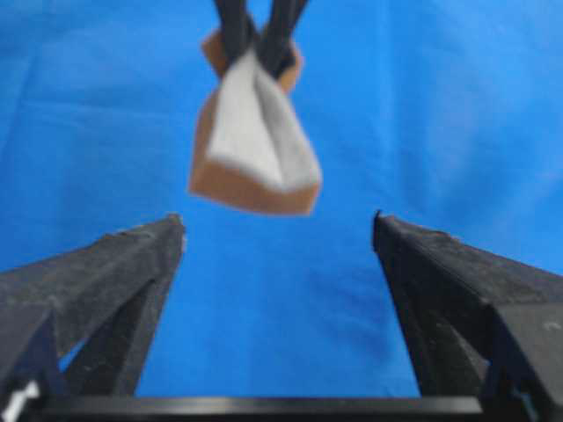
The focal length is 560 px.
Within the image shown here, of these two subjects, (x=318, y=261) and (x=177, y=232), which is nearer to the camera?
(x=177, y=232)

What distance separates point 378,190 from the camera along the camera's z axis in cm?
37.1

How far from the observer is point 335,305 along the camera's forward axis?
0.34 m

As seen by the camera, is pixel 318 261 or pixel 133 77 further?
pixel 133 77

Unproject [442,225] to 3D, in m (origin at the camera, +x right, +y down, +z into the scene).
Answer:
(0.110, 0.012, 0.361)

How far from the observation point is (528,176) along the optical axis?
14.96 inches

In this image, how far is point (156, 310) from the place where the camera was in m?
0.14

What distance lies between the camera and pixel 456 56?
0.43m

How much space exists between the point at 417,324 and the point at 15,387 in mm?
88

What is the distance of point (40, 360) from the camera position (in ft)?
0.29

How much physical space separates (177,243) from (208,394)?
0.589 feet

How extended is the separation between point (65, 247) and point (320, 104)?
198mm

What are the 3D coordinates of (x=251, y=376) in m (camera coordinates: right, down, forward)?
(-0.011, 0.096, 0.316)

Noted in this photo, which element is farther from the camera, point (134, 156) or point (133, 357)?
point (134, 156)

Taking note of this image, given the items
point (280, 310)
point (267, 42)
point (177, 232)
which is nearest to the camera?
point (177, 232)

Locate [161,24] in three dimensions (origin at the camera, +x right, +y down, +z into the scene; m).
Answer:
(-0.084, -0.139, 0.425)

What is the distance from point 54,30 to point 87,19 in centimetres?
2.6

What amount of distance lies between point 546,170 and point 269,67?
9.49 inches

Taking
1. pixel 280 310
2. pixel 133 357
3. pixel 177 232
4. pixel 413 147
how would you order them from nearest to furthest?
1. pixel 133 357
2. pixel 177 232
3. pixel 280 310
4. pixel 413 147

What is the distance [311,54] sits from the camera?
0.42 meters

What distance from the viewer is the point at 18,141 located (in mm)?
373

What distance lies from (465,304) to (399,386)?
0.767 ft

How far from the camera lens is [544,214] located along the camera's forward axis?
36.6 centimetres
